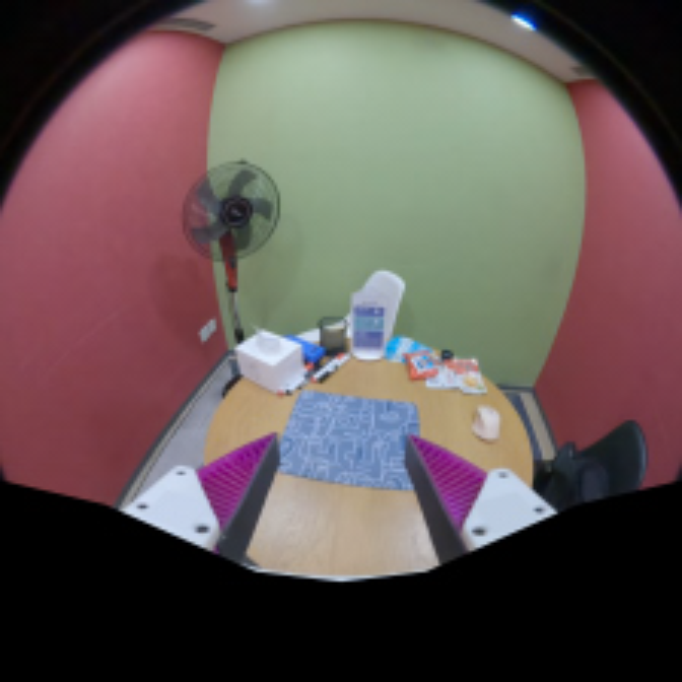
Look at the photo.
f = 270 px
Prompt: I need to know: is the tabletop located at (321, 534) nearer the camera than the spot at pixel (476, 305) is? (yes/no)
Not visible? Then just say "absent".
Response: Yes.

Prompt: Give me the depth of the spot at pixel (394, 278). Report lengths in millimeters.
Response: 1193 millimetres.

